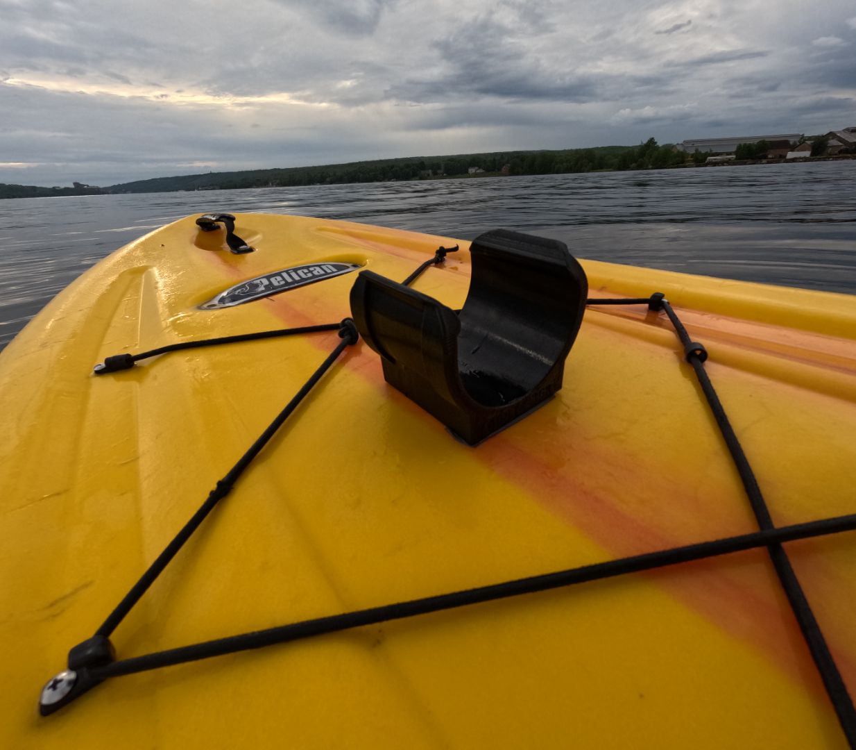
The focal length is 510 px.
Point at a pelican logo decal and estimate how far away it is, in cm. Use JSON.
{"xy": [277, 282], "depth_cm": 38.3}
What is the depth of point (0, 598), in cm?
15.5
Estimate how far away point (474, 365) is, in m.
0.226
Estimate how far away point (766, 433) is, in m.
0.181
